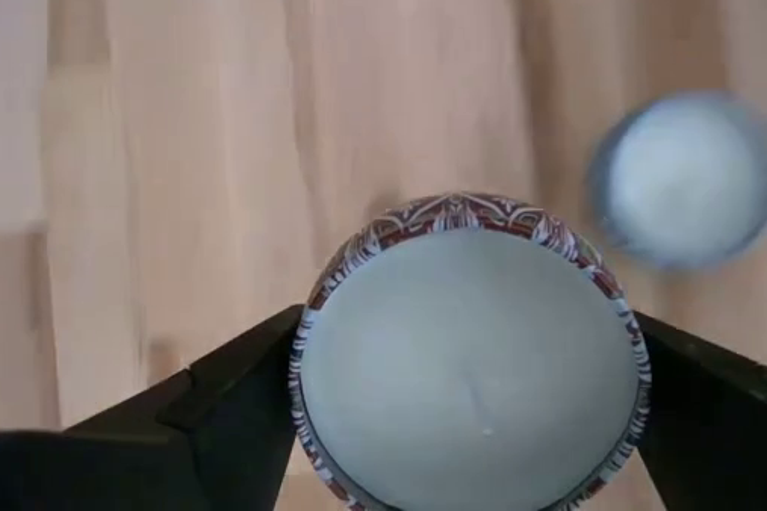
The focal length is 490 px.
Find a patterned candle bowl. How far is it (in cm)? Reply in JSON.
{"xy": [472, 374], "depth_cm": 8.5}
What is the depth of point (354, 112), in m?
0.21
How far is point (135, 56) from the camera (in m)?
0.22
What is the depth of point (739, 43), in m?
0.20
